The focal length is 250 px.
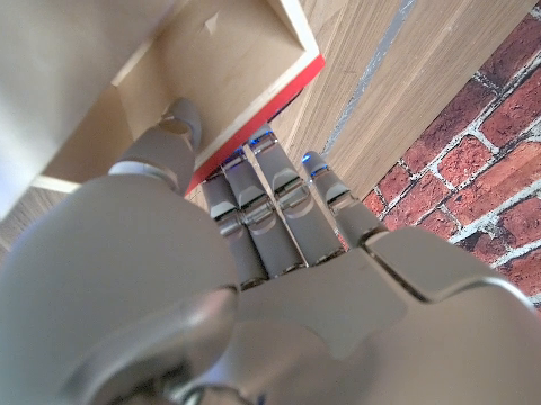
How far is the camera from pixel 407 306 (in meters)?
0.057

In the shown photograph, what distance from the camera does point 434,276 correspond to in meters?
0.061

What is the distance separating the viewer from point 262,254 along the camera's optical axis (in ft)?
0.390

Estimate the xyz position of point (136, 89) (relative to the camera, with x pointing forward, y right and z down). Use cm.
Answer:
(15.8, -7.7, -6.1)

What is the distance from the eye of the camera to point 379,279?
6.6 cm

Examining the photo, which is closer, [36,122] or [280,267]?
[36,122]

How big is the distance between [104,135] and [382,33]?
0.847 ft

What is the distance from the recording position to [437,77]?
354mm

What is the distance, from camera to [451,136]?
44.8cm

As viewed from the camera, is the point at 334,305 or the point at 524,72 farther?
the point at 524,72

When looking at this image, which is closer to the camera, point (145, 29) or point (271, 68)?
point (145, 29)

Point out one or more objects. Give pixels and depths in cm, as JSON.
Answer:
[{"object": "drawer", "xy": [231, 66], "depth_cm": 12.7}]

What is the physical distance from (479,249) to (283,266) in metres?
0.522

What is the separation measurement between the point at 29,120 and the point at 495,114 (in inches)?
21.53

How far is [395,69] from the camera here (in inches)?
11.74

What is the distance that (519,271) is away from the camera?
0.396 m

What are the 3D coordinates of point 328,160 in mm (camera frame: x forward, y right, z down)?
(400, 95, -62)

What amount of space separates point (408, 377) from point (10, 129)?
0.107 m
